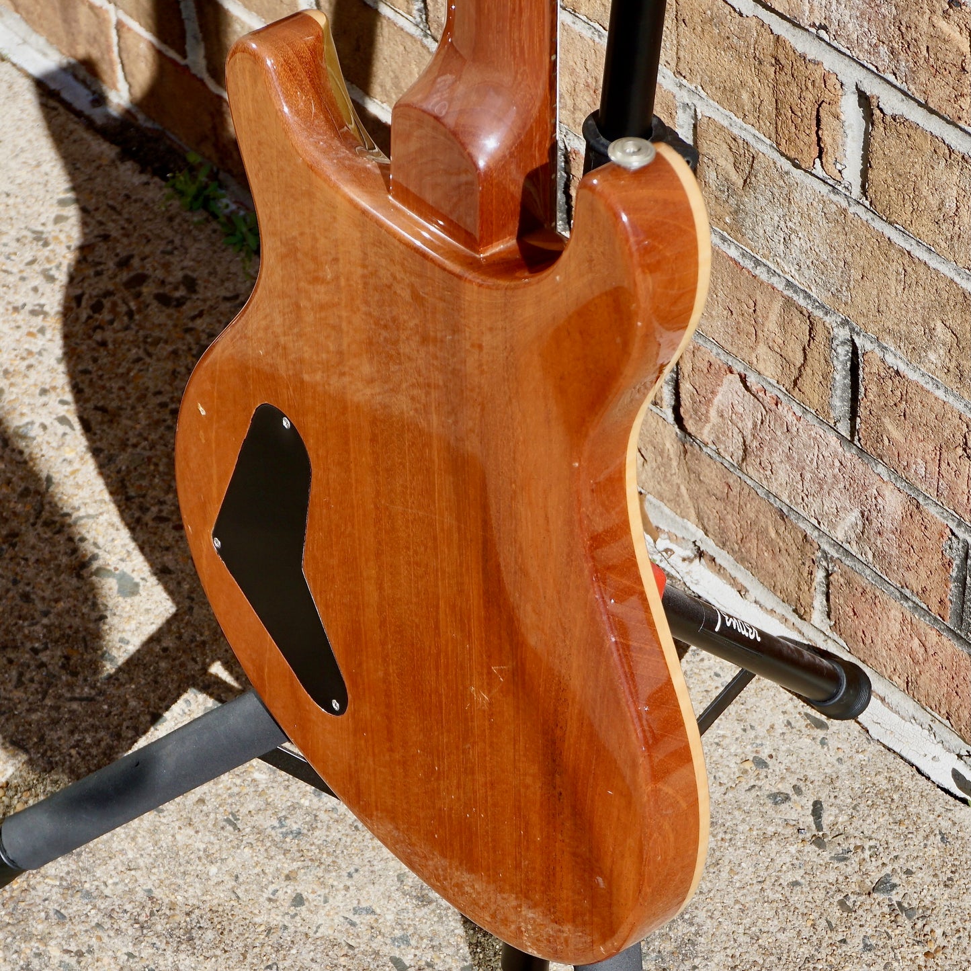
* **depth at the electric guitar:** 77.5 cm
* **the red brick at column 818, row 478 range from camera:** 107.0 cm
